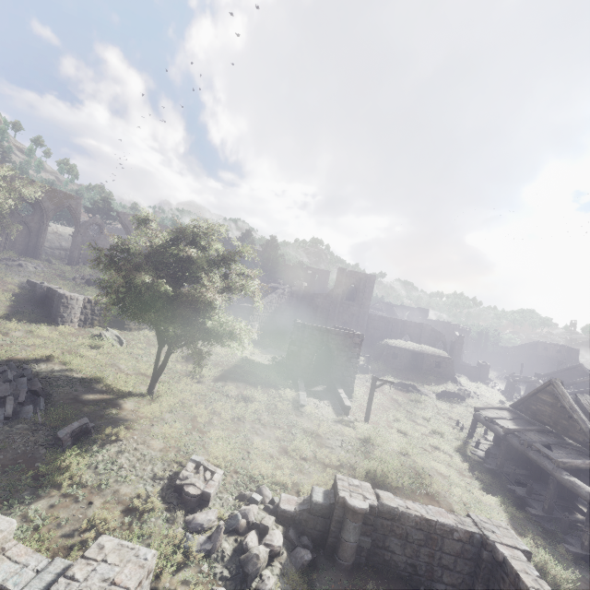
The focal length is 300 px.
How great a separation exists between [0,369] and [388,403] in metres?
27.1

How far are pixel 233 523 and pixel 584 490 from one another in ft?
50.6

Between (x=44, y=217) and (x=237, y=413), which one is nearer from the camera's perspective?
(x=237, y=413)

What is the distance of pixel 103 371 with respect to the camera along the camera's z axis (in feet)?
56.1

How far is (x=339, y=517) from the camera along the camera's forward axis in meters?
9.59

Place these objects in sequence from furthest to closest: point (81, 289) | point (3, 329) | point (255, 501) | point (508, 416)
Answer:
point (81, 289), point (508, 416), point (3, 329), point (255, 501)

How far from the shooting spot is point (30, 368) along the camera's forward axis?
14.3 metres

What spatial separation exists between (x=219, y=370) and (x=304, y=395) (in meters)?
6.56

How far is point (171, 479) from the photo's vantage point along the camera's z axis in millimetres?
10555

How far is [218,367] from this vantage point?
2188cm

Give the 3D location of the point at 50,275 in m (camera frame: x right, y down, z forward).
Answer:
(-27.22, -2.20, 32.81)

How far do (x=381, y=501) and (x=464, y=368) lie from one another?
4318cm

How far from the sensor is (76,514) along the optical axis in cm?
841

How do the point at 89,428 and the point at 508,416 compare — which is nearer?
the point at 89,428

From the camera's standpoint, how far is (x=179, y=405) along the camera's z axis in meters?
16.0

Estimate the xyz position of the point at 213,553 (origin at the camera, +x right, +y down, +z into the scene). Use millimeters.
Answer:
(-2299, 7286, 8312)

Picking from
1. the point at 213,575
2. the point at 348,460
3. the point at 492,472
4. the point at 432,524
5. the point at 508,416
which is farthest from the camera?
the point at 508,416

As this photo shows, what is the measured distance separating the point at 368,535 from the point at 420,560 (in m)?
1.88

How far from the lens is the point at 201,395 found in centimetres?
1800

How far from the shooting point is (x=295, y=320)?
26.0 meters

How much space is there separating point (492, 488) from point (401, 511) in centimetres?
1161

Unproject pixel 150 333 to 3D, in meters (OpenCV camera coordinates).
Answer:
(-12.56, 3.33, 25.69)

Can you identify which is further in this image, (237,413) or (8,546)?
(237,413)
